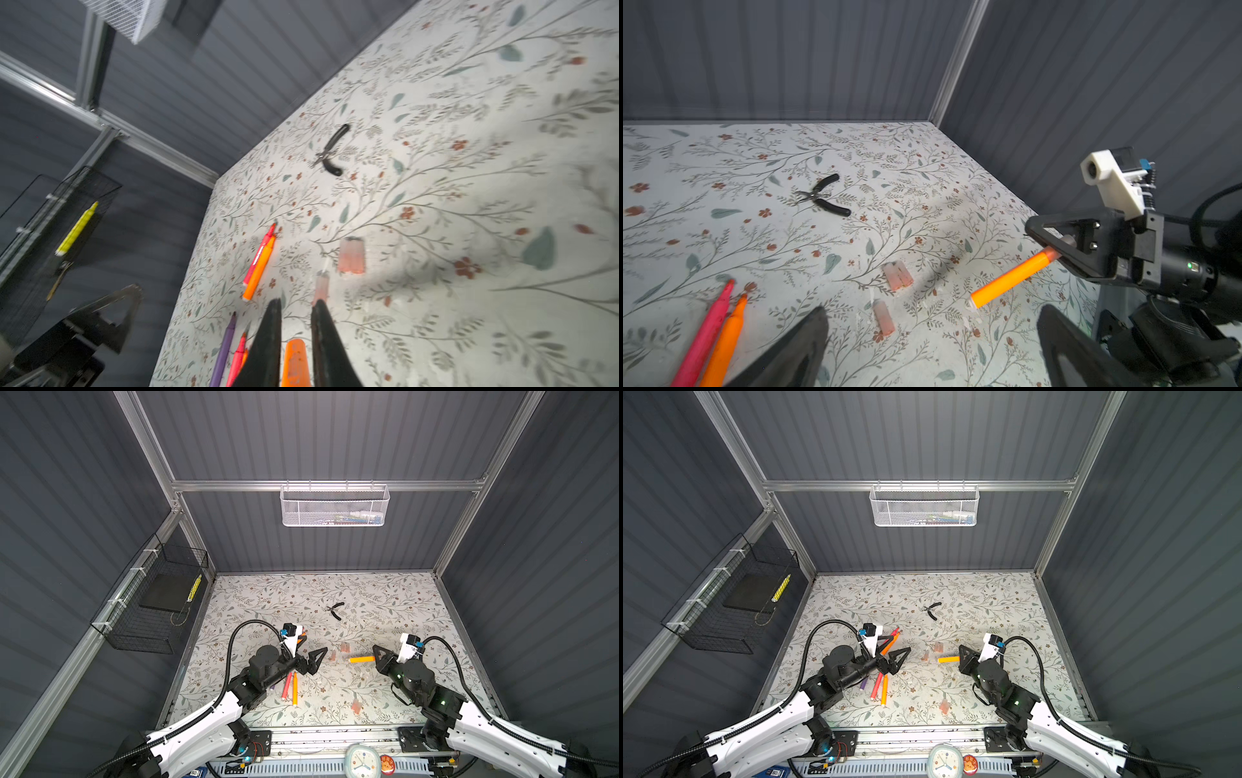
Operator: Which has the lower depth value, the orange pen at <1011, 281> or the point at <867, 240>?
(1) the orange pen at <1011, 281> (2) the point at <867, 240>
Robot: 1
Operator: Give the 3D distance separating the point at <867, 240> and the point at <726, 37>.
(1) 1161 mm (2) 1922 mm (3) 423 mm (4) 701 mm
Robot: 3
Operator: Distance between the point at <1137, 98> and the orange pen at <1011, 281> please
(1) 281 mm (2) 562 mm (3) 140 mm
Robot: 2
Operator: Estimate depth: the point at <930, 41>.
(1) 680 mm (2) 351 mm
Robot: 1
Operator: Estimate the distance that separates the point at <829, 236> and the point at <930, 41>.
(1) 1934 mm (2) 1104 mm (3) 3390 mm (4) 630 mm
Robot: 4
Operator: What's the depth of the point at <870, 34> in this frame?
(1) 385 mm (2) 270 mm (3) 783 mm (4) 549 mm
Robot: 4
